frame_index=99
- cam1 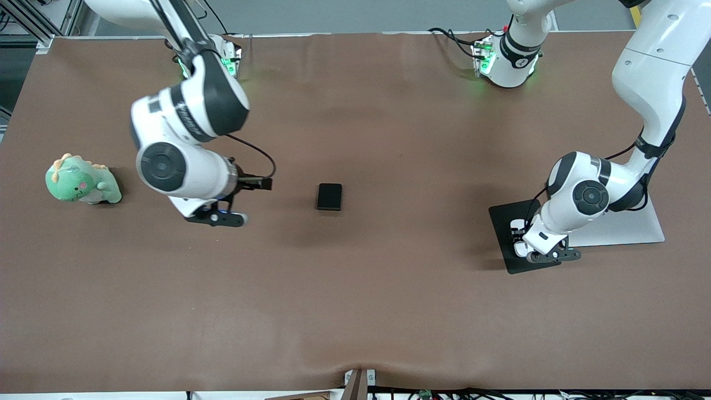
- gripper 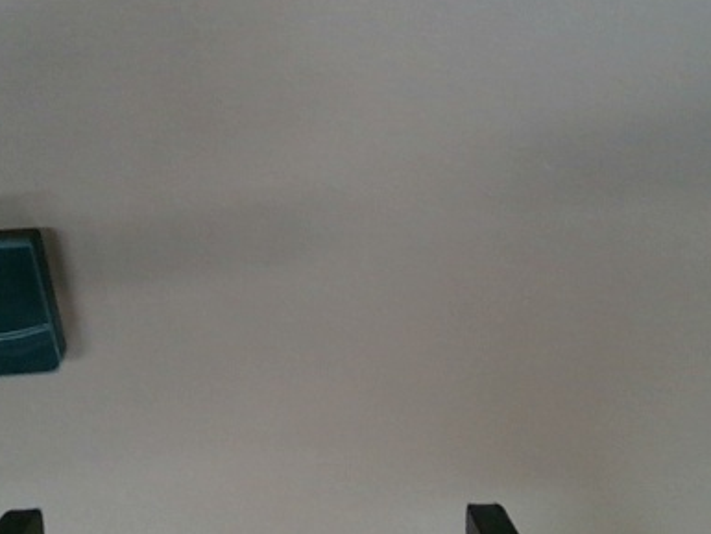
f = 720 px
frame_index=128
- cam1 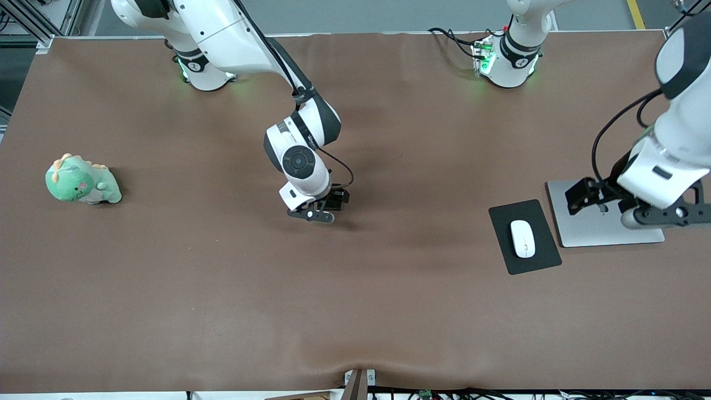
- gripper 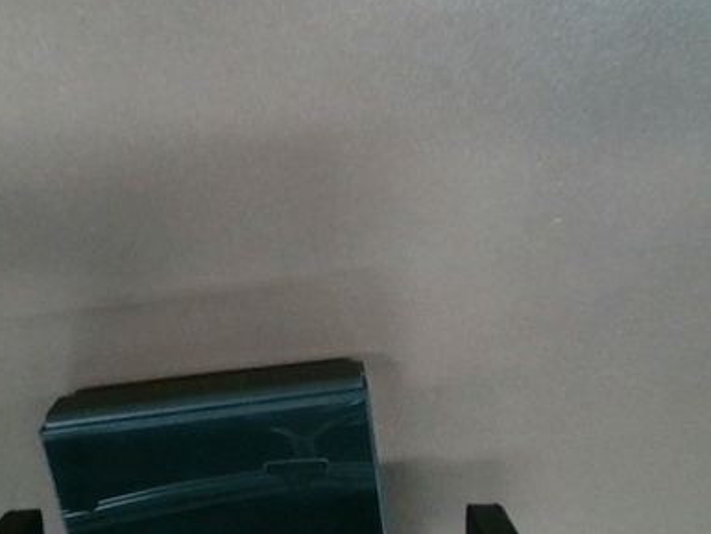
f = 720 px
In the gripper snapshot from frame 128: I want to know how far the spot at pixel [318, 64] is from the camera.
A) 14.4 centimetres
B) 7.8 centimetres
A

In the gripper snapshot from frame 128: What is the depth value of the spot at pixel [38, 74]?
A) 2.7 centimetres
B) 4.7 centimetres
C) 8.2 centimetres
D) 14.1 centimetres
D

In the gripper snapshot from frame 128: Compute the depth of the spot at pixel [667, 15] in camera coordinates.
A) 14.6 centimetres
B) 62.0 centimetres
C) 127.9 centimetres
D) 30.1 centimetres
A

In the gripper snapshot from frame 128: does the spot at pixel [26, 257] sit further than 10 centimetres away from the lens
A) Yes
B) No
A

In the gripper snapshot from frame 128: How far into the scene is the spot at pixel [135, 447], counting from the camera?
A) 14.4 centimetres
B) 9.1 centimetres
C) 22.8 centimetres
A

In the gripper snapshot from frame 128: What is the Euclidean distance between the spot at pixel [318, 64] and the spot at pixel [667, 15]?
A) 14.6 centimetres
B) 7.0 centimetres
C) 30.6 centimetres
B

